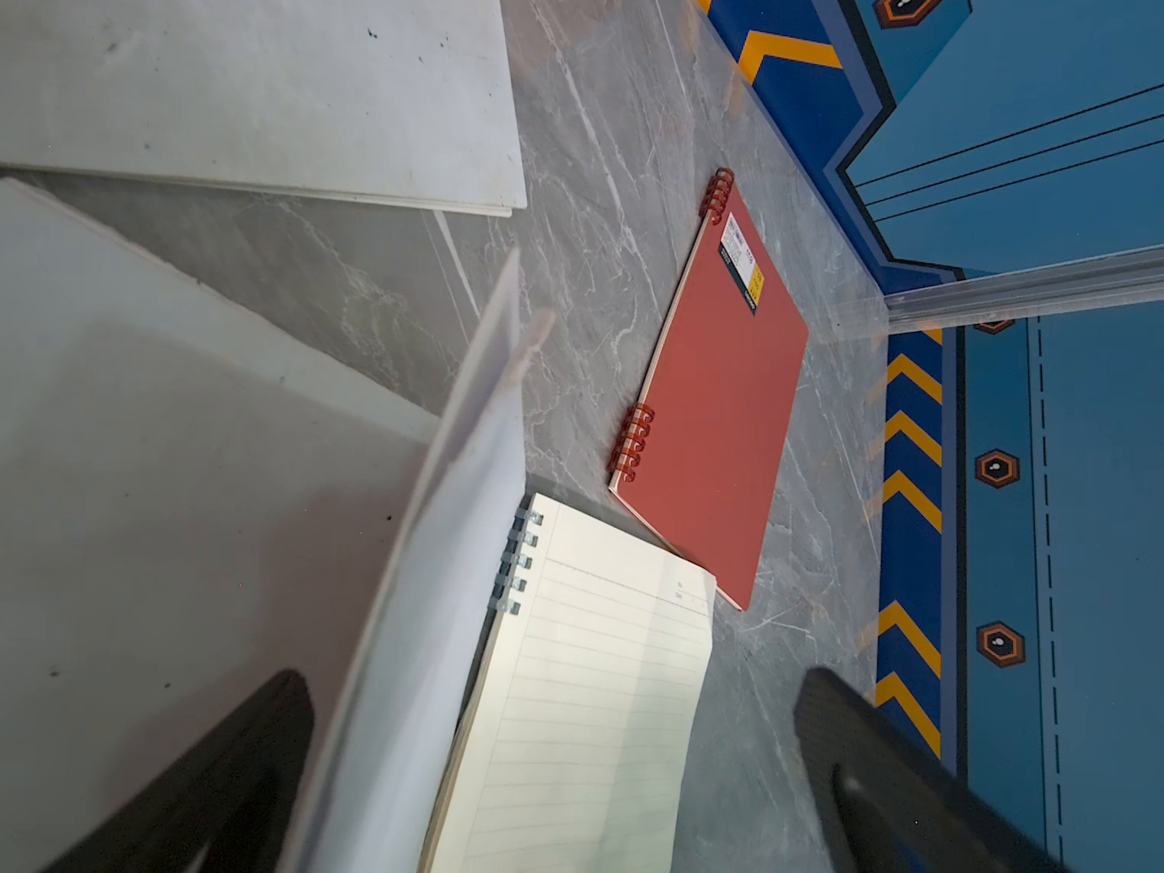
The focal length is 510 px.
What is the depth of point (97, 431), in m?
0.144
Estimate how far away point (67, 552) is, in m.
0.139
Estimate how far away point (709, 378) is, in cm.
36.8
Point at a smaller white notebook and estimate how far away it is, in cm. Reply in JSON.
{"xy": [561, 791], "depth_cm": 25.5}
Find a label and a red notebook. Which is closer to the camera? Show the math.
Label: pixel (734, 248), depth ≈ 39.6 cm
Red notebook: pixel (703, 436), depth ≈ 36.0 cm
Comparison: 36.0 < 39.6
Answer: red notebook
